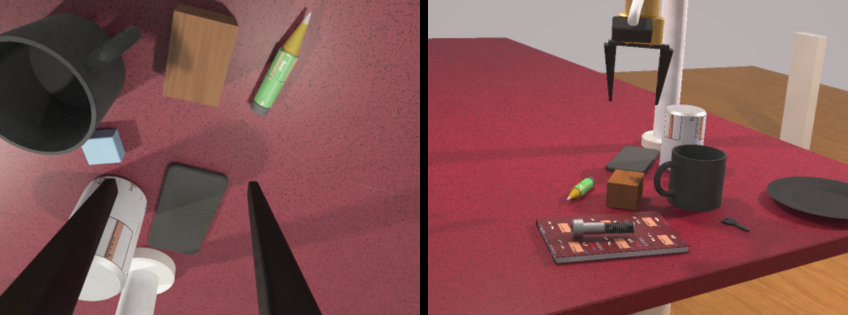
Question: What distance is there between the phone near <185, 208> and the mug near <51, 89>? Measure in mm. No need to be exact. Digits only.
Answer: 190

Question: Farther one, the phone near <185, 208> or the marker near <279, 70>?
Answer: phone

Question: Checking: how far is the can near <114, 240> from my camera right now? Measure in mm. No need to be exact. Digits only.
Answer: 265

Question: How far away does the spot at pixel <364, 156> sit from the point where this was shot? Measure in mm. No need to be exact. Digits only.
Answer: 312

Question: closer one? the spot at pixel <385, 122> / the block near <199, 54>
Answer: block near <199, 54>

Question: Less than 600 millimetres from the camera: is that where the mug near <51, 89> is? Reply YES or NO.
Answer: YES

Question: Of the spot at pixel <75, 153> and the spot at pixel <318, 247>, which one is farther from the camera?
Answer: spot at pixel <318, 247>

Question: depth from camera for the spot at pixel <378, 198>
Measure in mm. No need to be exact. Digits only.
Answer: 347

